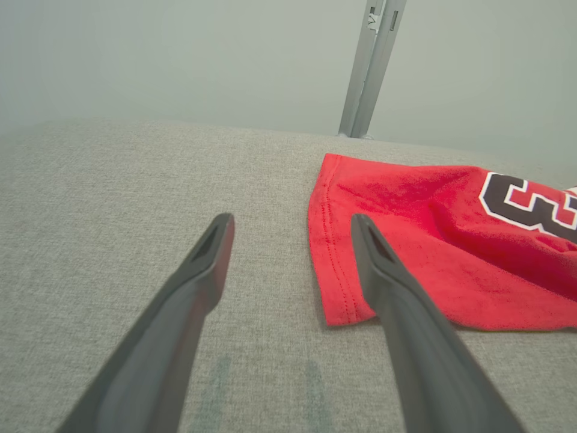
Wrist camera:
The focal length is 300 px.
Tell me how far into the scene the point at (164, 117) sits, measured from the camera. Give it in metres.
0.67
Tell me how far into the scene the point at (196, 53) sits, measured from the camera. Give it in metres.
0.58
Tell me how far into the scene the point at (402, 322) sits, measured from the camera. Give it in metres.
0.07
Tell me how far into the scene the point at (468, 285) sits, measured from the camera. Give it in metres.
0.19
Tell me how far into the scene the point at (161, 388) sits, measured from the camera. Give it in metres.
0.06
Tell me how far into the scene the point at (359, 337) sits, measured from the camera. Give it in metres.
0.17
